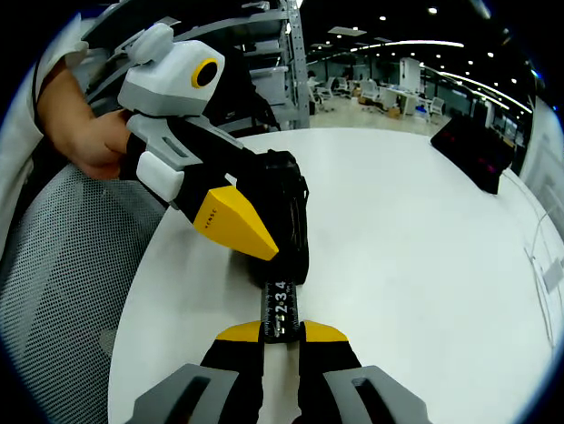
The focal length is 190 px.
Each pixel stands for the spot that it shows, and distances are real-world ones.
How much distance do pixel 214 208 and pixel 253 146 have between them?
345mm

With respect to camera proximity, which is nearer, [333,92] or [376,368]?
[376,368]

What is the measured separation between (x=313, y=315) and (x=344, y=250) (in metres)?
0.068

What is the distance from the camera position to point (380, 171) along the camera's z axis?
0.275 metres

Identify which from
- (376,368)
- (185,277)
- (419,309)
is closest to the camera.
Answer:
(376,368)

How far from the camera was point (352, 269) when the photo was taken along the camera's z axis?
0.152m

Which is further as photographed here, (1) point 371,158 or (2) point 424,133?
(2) point 424,133

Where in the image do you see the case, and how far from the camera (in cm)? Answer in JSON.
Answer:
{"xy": [282, 214], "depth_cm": 13.0}

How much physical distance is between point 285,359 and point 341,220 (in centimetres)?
14.8

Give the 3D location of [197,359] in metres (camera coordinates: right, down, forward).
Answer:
(-0.064, 0.109, 0.102)

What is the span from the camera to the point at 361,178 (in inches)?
10.31

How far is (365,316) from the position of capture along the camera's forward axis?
4.61 inches

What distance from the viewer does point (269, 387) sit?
8.5 cm

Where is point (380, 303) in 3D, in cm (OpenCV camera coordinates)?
(7.6, 6.9, 12.2)

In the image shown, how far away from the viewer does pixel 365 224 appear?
7.53 inches

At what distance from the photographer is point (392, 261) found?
150 mm

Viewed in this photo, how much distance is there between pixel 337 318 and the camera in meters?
0.121

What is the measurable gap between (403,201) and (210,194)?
22.6 centimetres

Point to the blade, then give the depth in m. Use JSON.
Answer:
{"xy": [282, 308], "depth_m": 0.110}
